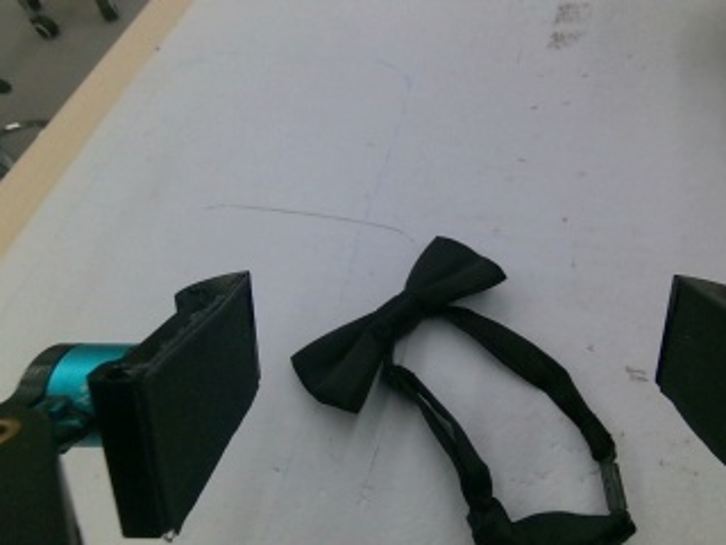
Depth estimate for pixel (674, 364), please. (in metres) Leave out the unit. 0.09
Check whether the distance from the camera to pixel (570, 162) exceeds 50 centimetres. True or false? False
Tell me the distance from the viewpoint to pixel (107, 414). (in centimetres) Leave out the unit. 6
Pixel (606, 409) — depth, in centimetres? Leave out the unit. 19
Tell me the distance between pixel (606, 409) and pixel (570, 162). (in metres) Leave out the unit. 0.13
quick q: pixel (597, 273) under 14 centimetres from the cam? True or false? False
